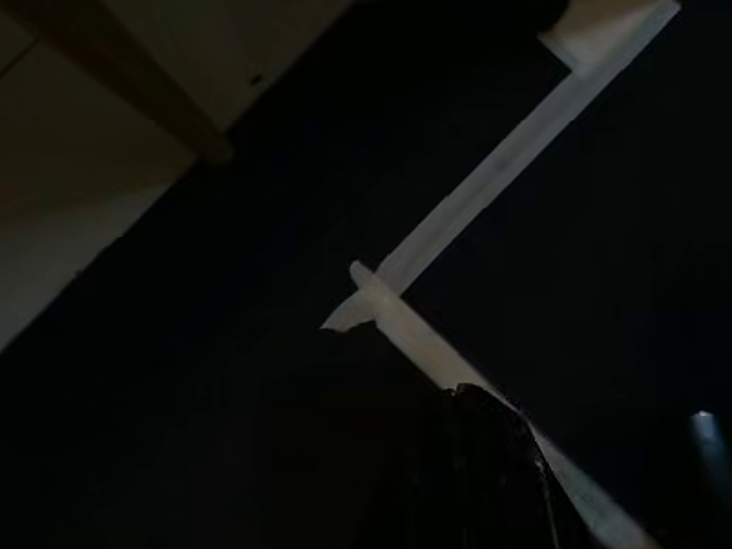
Q1. What distance is the white strip at pixel x=517, y=159 from the camera at? In metres, please. Roughly is fine. Answer in a sentence.
A1. The depth of the white strip at pixel x=517, y=159 is 0.63 m.

Q2. The spot at pixel x=711, y=464 is how far from the camera? In metres, please. Roughly is fine. Answer in a sentence.
A2. Looking through the camera, the spot at pixel x=711, y=464 is about 0.56 m away.

Q3. Compute the depth of the spot at pixel x=42, y=6 in camera coordinates. In metres, please. Roughly is fine. Answer in a sentence.
A3. The spot at pixel x=42, y=6 is at a depth of 0.36 m.

Q4. Depth of the spot at pixel x=409, y=298 from the viewer? In metres, please. Roughly is fine. Answer in a sentence.
A4. The camera depth at the spot at pixel x=409, y=298 is 0.61 m.

Q5. depth check: the spot at pixel x=126, y=46 vs the spot at pixel x=484, y=159, which is farther
Answer in a sentence.
A5. Between the spot at pixel x=126, y=46 and the spot at pixel x=484, y=159, the one lying at greater depth is the spot at pixel x=484, y=159.

